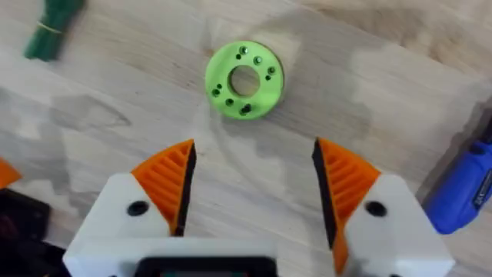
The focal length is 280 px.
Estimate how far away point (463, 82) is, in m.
0.317
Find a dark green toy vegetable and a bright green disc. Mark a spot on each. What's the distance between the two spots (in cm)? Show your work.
Dark green toy vegetable: pixel (47, 33), depth ≈ 32.3 cm
Bright green disc: pixel (243, 53), depth ≈ 31.4 cm
Difference across the image ≈ 22.7 cm
Depth difference = 32.3 − 31.4 = 0.9 cm
Straight-line distance = √(difference across the image² + depth difference²) = √(22.7² + 0.9²) = 22.7 cm
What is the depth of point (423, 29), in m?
0.306
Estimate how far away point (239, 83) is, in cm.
33.8
